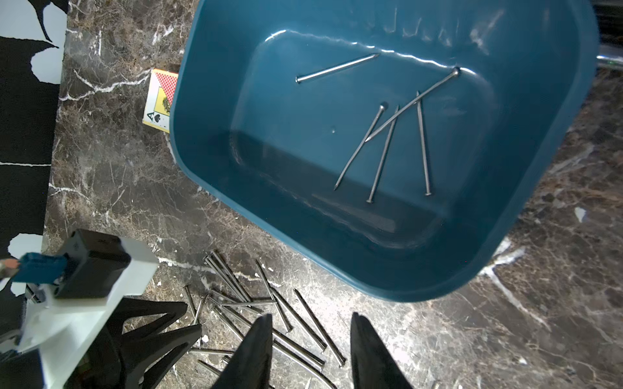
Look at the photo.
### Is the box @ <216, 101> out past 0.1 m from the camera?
Yes.

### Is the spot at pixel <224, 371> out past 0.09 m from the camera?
No.

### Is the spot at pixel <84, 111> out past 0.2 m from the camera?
Yes.

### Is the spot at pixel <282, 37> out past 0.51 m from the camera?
No.

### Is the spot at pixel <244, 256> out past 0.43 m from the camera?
No.

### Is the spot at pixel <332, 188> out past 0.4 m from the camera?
No.

